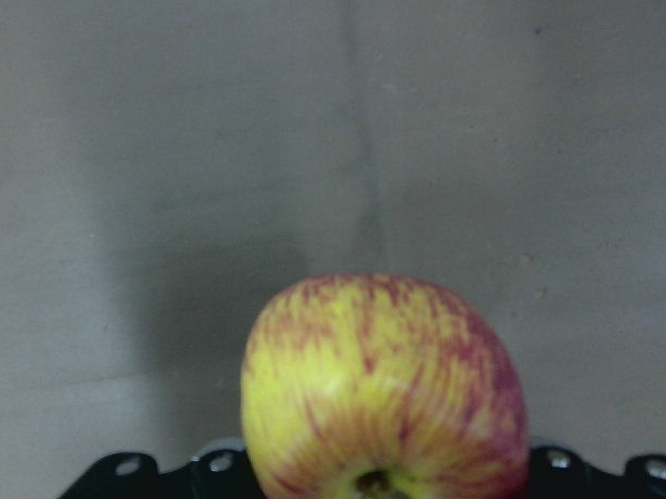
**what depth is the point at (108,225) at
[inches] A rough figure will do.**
About 7in

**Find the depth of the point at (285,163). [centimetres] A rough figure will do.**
About 18cm

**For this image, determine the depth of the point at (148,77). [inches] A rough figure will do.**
About 7in

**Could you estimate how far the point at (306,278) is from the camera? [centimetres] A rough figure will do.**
About 19cm

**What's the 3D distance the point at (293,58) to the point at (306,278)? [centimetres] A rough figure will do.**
About 8cm

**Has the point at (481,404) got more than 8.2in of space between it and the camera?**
Nope

